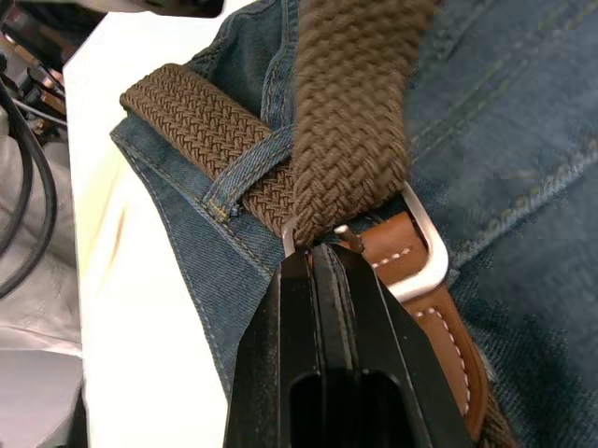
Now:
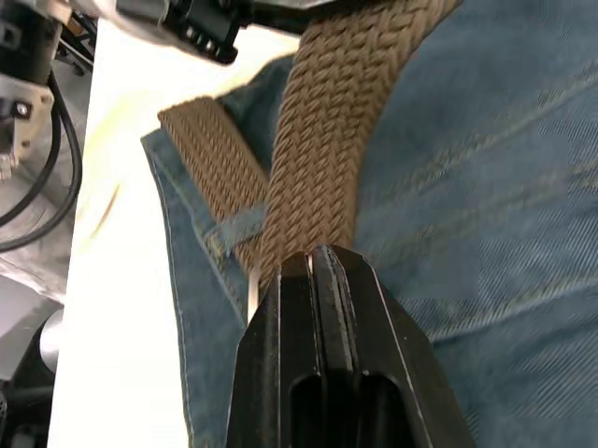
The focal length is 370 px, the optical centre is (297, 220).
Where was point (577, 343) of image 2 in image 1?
out of view
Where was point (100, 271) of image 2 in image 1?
[111, 294]
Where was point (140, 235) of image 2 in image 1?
[142, 243]
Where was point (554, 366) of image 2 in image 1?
out of view
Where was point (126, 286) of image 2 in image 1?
[139, 298]
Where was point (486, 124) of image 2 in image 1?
out of view
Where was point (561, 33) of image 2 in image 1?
out of view
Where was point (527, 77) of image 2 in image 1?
out of view
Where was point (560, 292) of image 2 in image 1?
out of view
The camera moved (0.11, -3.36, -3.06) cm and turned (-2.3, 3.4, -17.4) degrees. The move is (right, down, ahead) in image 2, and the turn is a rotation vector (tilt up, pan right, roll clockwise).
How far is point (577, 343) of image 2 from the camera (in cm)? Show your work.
Match in image 1: out of view, so can't triangulate
Depth by eye ≈ 11.4 cm
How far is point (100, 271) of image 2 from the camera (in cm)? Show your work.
Match in image 1: (111, 294)
Lens distortion: small
With the camera's turn undone = (111, 294) rotated by (2.3, -3.4, 17.4) degrees = (72, 217)
Disparity in y = 217 - 271 = -54 px
Pixels from centre = 217 - 220 = -3 px
Depth = (focal length * move down - pixels from centre * move ahead) / disparity = (370 * (-3.36) - (-3) * (-3.06)) / (-54) = (-1243.2 - 9.18) / (-54) = -1252.38 / (-54) = 23.2 cm
